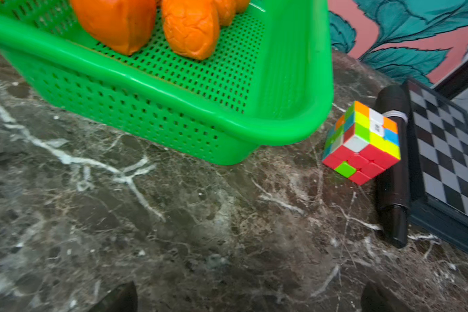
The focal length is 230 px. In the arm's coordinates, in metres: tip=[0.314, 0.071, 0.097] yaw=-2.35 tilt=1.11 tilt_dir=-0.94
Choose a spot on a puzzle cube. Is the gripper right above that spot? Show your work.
Puzzle cube: at (361, 143)
Going straight down, the gripper lands at: (210, 311)
Error right in the picture: about 0.131 m
Error up in the picture: about 0.139 m
Picture right, in the arm's axes = (cos(yaw), sin(yaw)) = (cos(-2.35), sin(-2.35)) = (-0.703, -0.711)
Picture up, in the arm's axes = (-sin(yaw), cos(yaw)) = (0.711, -0.703)
Move = error right * picture right + error up * picture up = 0.131 * (-0.703, -0.711) + 0.139 * (0.711, -0.703) = (0.007, -0.191) m
New position = tip + move = (0.314, 0.071) + (0.007, -0.191) = (0.321, -0.120) m
Length of the move = sqrt(0.007^2 + (-0.191)^2) = 0.191 m
Lined up (within 0.02 m)? 0.191 >= 0.02, so no
